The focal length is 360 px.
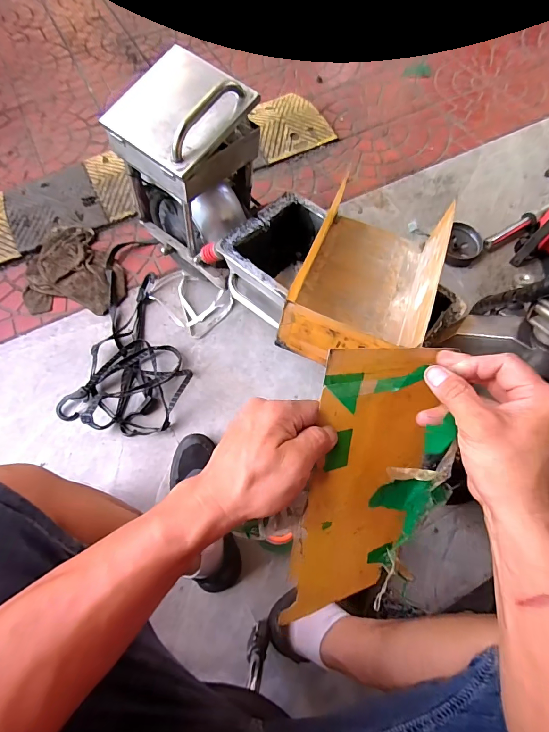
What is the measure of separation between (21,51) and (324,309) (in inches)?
76.09

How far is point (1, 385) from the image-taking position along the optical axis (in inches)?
31.86

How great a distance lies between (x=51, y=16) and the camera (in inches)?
63.57

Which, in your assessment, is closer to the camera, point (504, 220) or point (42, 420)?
point (42, 420)

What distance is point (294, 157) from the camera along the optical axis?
1.118m

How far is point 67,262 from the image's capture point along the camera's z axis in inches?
36.12

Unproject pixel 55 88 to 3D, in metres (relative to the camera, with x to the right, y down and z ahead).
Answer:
(-0.835, -1.058, 1.372)

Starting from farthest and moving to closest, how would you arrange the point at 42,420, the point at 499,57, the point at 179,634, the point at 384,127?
1. the point at 499,57
2. the point at 384,127
3. the point at 42,420
4. the point at 179,634

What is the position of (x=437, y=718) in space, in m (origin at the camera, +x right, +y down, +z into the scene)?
(0.152, 0.328, 0.335)

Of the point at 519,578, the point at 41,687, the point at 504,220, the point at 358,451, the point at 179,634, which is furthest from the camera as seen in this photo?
the point at 504,220

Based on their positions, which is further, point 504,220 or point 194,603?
point 504,220

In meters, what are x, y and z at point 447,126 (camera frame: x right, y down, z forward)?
(0.561, -0.776, 1.162)

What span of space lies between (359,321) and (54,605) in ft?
1.613

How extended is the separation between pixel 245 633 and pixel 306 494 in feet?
1.628

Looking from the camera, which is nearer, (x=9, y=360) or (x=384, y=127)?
(x=9, y=360)

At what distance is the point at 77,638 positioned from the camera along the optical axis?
0.776ft

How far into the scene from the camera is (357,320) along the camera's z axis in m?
0.572

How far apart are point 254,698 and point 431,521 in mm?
440

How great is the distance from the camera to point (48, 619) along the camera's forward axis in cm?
23.6

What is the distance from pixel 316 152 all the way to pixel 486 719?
127.6 cm

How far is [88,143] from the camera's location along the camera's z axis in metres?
1.224

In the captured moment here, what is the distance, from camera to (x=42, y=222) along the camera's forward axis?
39.22 inches

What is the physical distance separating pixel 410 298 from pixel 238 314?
0.417m
